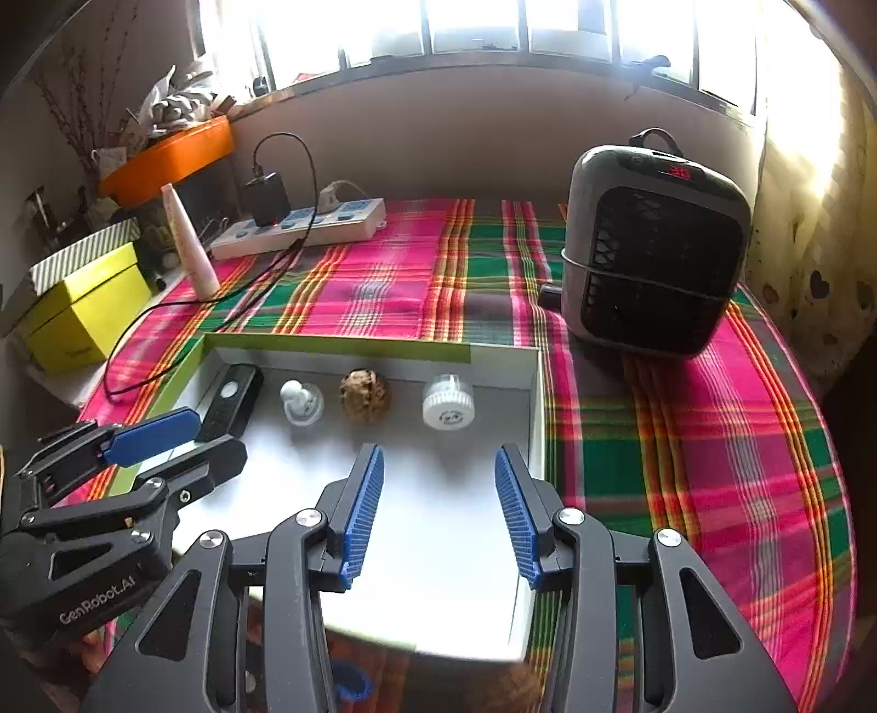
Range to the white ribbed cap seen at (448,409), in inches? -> around 6.5 in
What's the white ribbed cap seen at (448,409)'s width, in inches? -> around 1.0 in
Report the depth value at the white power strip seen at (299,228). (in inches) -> around 14.0 in
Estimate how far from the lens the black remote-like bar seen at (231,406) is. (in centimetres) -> around 18.0 cm
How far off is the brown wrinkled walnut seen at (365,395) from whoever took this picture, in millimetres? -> around 174 mm
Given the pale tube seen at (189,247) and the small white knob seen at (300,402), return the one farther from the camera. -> the pale tube
